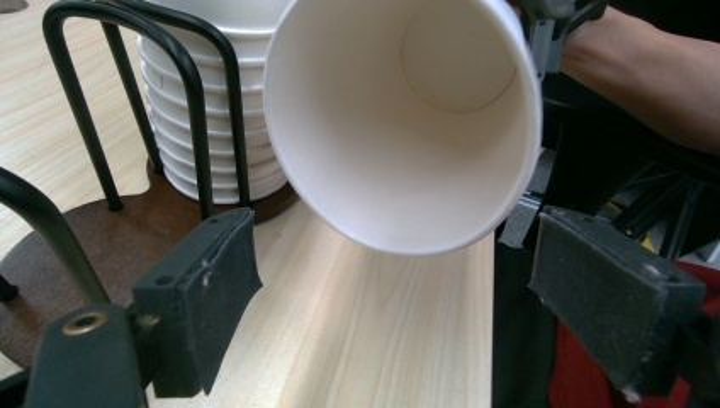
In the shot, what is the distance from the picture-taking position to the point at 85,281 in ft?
0.381

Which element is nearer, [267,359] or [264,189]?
[267,359]

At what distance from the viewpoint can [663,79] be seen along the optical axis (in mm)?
282

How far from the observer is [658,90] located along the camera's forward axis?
287mm

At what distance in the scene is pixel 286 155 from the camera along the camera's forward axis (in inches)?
5.12

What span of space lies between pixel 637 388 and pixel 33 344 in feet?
0.722

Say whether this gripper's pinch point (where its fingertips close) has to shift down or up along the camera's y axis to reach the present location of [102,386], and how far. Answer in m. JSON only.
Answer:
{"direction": "down", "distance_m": 0.017}

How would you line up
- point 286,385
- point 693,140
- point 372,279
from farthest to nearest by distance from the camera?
point 693,140
point 372,279
point 286,385

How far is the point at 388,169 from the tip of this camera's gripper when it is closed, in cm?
4.7

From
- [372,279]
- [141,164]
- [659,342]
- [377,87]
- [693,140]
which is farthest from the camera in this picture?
[693,140]

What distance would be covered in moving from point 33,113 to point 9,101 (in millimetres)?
23

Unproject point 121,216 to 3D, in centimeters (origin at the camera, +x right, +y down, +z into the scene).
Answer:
(-14.1, 0.7, 21.6)

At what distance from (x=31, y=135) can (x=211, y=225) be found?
26.2 centimetres

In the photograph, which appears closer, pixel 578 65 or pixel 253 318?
pixel 253 318

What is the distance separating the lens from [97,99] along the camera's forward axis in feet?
0.979

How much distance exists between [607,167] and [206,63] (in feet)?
1.372

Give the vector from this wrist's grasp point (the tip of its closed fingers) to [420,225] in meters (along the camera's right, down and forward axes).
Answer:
(0.012, 0.000, 0.021)

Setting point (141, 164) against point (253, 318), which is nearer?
point (253, 318)

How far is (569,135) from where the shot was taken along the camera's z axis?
15.73 inches

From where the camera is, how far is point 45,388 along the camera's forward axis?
0.048 m

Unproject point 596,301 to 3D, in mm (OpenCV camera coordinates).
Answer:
(50, 21, 77)

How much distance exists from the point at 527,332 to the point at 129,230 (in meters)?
0.299

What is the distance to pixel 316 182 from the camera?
0.137m

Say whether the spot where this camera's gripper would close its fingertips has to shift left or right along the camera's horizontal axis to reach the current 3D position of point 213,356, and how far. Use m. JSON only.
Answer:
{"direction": "left", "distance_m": 0.040}

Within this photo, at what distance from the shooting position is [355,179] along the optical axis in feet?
0.481

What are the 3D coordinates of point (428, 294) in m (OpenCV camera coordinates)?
(0.045, 0.059, 0.241)

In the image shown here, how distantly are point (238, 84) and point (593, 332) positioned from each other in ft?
0.547
